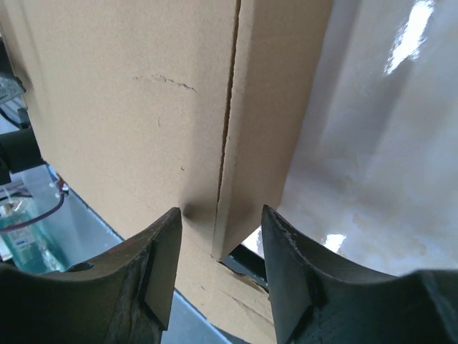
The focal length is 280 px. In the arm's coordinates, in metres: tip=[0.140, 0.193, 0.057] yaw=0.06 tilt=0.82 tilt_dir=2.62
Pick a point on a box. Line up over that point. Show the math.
Box: at (166, 104)
Going straight down, the gripper lands at: (221, 212)
Gap right in the picture ≈ -0.018 m
Gap up in the picture ≈ 0.056 m
Picture right, in the arm's axes = (cos(yaw), sin(yaw)) = (cos(0.06), sin(0.06)) = (0.998, 0.060)
Picture up, in the arm's axes = (-sin(yaw), cos(yaw)) = (-0.060, 0.998)
Move = gap right × picture right + gap up × picture up = -0.018 × (0.998, 0.060) + 0.056 × (-0.060, 0.998) = (-0.021, 0.055) m
New position = tip + move = (0.140, 0.193) + (-0.021, 0.055) = (0.119, 0.248) m
Length of the move = √((-0.021)² + 0.055²) = 0.059 m
Already lined up (within 0.02 m)? 0.059 ≥ 0.02, so no
